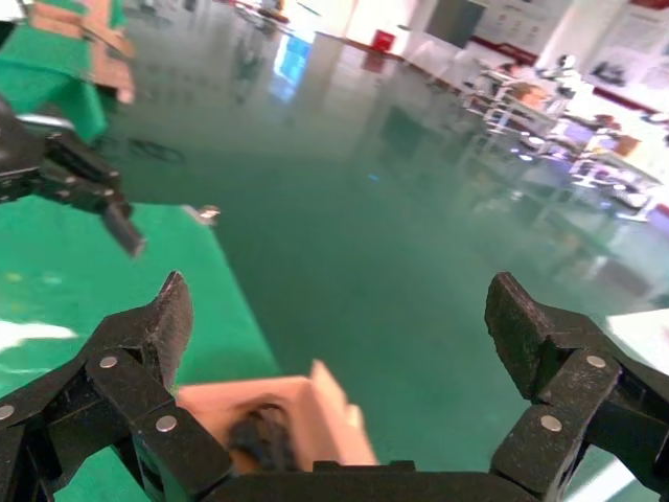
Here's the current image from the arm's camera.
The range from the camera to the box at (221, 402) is 58.2 cm.
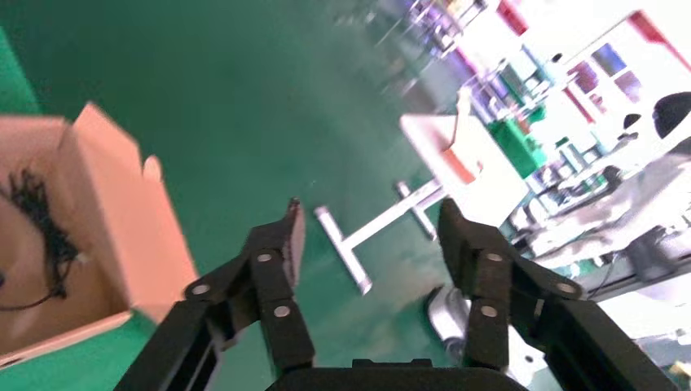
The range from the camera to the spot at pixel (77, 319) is 36.1 cm.
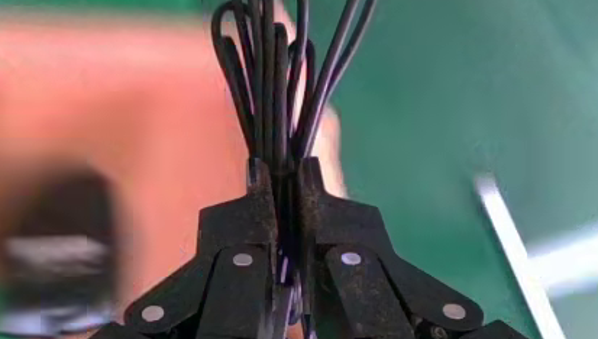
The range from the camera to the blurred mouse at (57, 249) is 30.1 cm.
